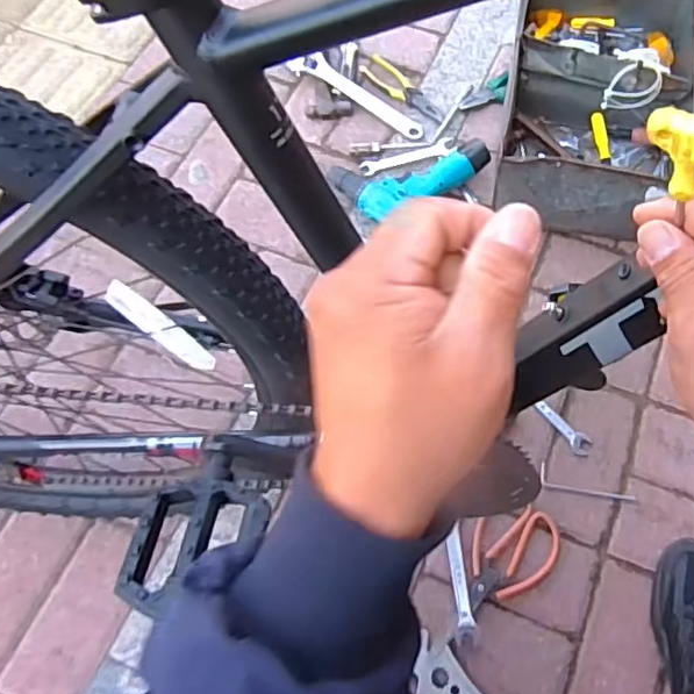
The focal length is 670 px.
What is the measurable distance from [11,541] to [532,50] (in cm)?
93.1

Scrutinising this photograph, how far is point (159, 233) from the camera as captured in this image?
1.455 ft

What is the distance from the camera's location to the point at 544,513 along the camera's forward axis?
2.791 ft

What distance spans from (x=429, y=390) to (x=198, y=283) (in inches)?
10.55

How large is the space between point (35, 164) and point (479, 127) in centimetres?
77.8

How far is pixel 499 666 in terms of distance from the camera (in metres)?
0.811

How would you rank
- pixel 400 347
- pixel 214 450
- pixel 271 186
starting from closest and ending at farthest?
pixel 400 347 → pixel 271 186 → pixel 214 450

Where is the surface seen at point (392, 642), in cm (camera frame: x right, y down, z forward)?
(2.1, 11.2, 28.7)

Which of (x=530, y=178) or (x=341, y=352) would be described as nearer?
(x=341, y=352)

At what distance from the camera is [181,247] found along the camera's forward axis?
0.451 meters

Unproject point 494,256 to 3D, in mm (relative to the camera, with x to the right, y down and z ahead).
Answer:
(55, -34, 243)

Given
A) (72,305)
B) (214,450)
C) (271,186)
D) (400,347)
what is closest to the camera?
(400,347)

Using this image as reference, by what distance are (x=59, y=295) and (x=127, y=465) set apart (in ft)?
0.969

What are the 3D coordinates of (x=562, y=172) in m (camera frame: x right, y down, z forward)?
(0.280, -0.227, 0.819)

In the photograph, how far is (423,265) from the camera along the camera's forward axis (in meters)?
0.250

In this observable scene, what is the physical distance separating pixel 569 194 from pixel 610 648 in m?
0.541

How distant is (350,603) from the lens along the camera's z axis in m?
0.275

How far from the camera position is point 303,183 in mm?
398

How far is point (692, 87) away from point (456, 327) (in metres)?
0.813

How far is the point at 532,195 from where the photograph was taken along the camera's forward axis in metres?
0.851

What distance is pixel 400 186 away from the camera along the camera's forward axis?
0.978 metres

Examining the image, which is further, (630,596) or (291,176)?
(630,596)

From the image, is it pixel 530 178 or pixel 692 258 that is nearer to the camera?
pixel 692 258
